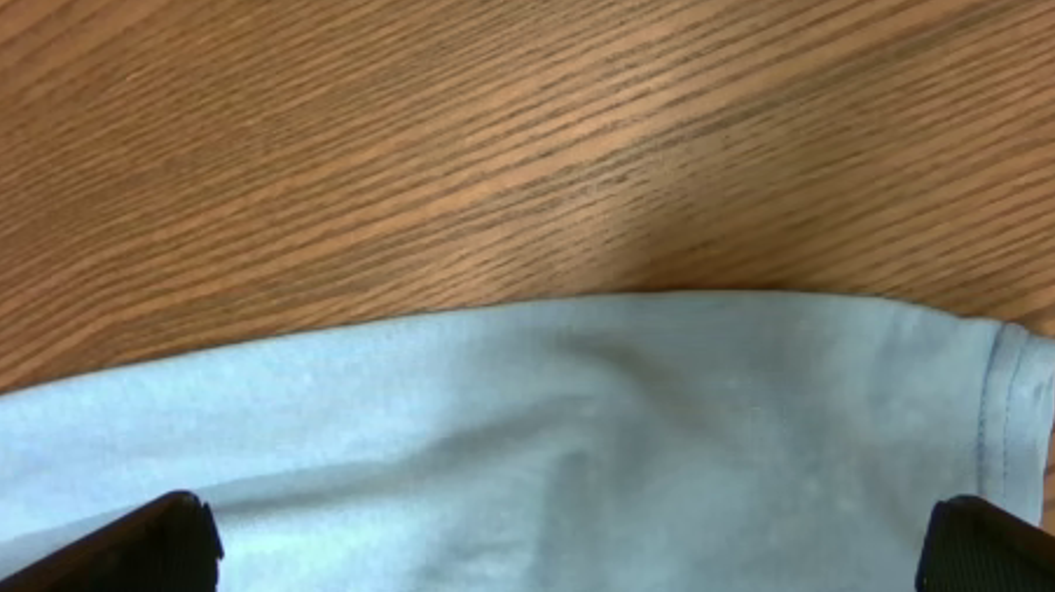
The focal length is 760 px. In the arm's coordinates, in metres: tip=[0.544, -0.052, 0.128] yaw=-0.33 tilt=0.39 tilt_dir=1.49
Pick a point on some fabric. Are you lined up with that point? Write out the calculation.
Fabric: at (588, 485)
Spot straight below the gripper: (615, 352)
Gap right in the picture ≈ -0.007 m
Gap up in the picture ≈ -0.041 m
Picture right, in the arm's axes = (cos(yaw), sin(yaw)) = (cos(-0.33), sin(-0.33)) = (0.946, -0.324)
Picture up, in the arm's axes = (-sin(yaw), cos(yaw)) = (0.324, 0.946)
Move = gap right × picture right + gap up × picture up = -0.007 × (0.946, -0.324) + (-0.041) × (0.324, 0.946) = (-0.020, -0.037) m
Target = tip + move = (0.544, -0.052) + (-0.020, -0.037) = (0.524, -0.089) m
Length of the move = √((-0.020)² + (-0.037)²) = 0.042 m
Lined up (within 0.02 m)? 0.042 ≥ 0.02, so no
